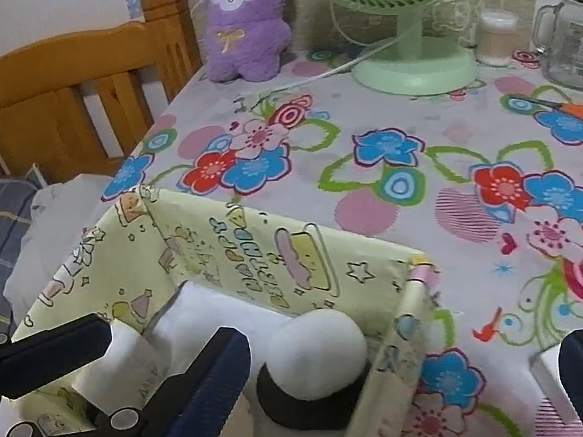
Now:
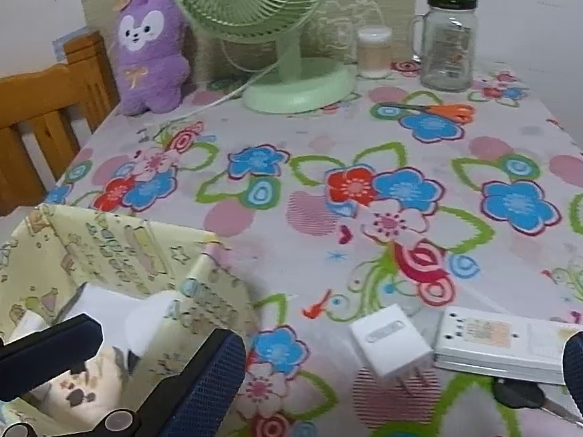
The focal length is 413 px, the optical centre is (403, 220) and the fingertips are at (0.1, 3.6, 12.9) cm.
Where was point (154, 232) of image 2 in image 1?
[324, 241]
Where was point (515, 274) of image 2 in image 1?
out of view
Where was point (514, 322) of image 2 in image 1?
out of view
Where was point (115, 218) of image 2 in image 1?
[261, 217]
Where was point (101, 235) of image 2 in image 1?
[233, 235]
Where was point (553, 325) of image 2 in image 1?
out of view
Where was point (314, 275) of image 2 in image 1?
[480, 290]
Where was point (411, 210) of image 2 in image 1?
[569, 220]
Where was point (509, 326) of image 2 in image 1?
out of view
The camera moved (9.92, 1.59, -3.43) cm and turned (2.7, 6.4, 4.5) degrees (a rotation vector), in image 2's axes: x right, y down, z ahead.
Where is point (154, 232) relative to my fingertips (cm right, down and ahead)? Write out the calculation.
In image 1: (324, 241)
Lens distortion: too large to triangulate
Depth by eye ≈ 22.7 cm
Right of the camera ≈ -15.8 cm
Down from the camera ≈ 0.7 cm
From the fingertips = (right, down, depth) - fingertips = (-15.8, 0.7, 22.7) - (0.1, 3.6, 12.9) = (-15.9, -2.9, 9.8) cm
Is that point where the fingertips would close? no
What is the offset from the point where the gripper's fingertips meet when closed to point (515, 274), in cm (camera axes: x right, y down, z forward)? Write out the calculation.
In image 1: out of view, so can't triangulate
Depth by eye ≈ 33.0 cm
Right of the camera ≈ 9.3 cm
Down from the camera ≈ 4.4 cm
From the fingertips = (right, down, depth) - fingertips = (9.3, 4.4, 33.0) - (0.1, 3.6, 12.9) = (9.2, 0.8, 20.1) cm
Is that point where the fingertips would close? no
